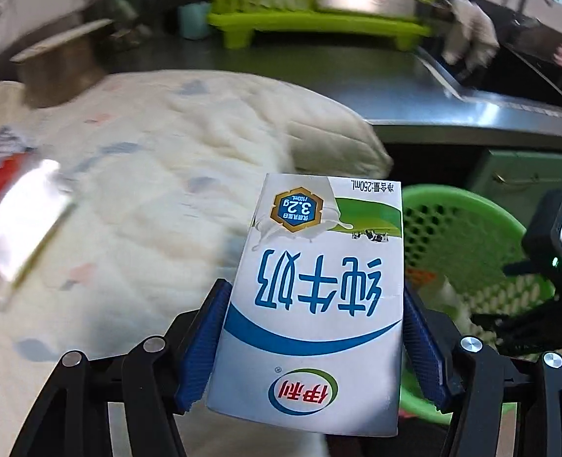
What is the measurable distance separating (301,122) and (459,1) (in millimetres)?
356

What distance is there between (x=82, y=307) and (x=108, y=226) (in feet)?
0.229

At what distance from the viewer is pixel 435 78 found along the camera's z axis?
0.386 meters

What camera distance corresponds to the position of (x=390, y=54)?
431 mm

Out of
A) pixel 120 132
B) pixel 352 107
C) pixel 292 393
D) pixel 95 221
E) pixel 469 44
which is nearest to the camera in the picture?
pixel 292 393

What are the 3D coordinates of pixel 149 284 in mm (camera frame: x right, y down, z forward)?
(-90, 38, 191)

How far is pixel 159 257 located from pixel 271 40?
1.404 ft

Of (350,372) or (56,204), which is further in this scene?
(56,204)

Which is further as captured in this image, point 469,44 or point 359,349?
point 469,44

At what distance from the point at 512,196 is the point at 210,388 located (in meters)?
0.588

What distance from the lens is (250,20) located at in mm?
381

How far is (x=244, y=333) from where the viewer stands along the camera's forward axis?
0.330 ft

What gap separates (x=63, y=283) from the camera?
18.8cm

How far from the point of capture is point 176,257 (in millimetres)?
202

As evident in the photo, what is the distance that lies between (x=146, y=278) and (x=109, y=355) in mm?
60

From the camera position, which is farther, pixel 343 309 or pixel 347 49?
pixel 347 49

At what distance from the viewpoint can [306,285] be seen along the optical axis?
0.354ft

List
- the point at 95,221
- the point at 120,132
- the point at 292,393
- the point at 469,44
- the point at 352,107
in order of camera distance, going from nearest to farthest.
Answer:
the point at 292,393
the point at 95,221
the point at 120,132
the point at 352,107
the point at 469,44

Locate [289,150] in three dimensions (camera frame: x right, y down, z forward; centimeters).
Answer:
(0.9, -8.1, 31.1)

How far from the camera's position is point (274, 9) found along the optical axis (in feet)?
1.245

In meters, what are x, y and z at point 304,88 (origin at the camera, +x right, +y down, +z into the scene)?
(0.026, -0.165, 0.333)

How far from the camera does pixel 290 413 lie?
83 mm

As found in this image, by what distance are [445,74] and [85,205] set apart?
20.59 inches
